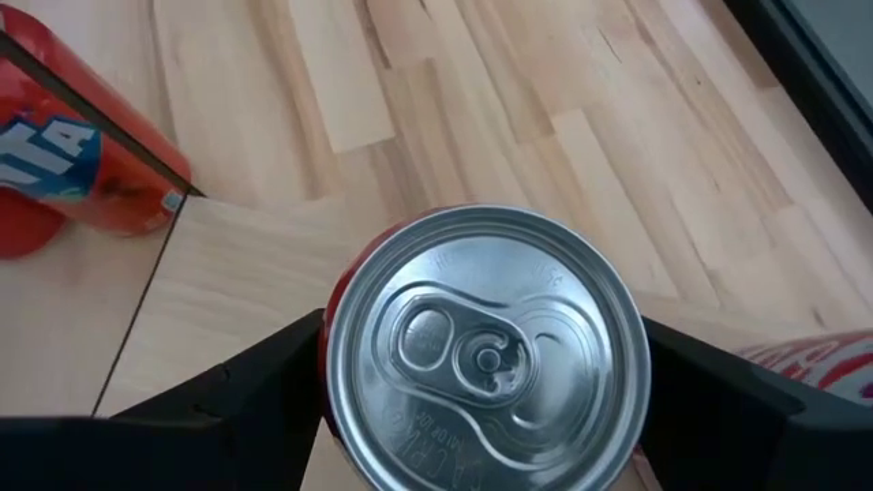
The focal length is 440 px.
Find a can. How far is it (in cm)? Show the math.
Pixel: (486, 362)
Edges: (325, 347), (647, 347)
Size in the image = 647 − 325 = 322 px
True size ≈ 5.7 cm
Depth = focal length × true size / size in the image = 440 × 5.7 / 322 = 7.8 cm
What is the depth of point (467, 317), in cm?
8.1
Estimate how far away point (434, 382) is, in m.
0.08
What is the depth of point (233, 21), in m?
0.31
